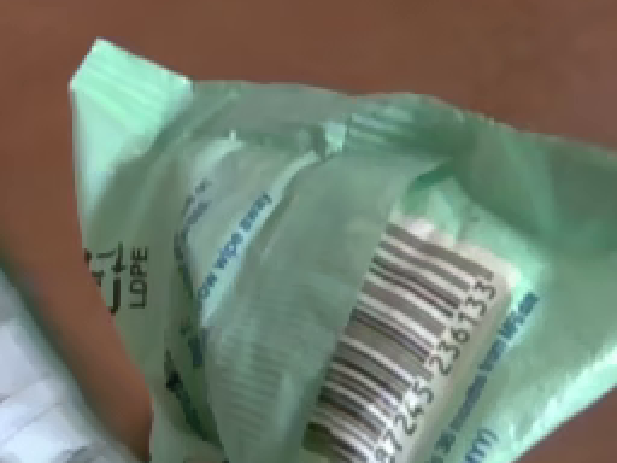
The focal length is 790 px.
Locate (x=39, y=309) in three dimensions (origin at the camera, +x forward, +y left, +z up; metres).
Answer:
(0.243, 0.084, -0.024)

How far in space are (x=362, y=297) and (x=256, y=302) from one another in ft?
0.037

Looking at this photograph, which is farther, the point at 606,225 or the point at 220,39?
the point at 220,39

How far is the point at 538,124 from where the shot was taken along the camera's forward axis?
0.876ft

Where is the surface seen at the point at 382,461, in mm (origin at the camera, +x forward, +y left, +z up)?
(72, -7, -21)

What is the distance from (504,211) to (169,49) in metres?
0.205

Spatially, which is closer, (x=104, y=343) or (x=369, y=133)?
(x=369, y=133)

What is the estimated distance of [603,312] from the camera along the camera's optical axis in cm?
7.5

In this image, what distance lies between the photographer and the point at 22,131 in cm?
25.5

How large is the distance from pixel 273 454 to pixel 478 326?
0.075ft

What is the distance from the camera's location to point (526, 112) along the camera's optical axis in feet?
0.879

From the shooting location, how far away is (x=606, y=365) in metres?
0.074

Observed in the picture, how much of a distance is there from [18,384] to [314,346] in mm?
169

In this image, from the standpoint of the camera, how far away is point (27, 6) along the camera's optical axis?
264 mm

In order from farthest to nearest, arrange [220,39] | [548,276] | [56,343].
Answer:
1. [220,39]
2. [56,343]
3. [548,276]

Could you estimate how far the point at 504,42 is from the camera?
27.3 cm

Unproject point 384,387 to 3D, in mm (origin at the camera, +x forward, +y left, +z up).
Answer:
(74, -7, -15)

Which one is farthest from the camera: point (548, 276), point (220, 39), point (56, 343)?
point (220, 39)

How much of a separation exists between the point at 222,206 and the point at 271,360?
0.018m

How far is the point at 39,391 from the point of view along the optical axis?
0.221m

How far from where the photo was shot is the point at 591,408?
0.817 feet

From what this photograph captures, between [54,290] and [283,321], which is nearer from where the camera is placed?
[283,321]
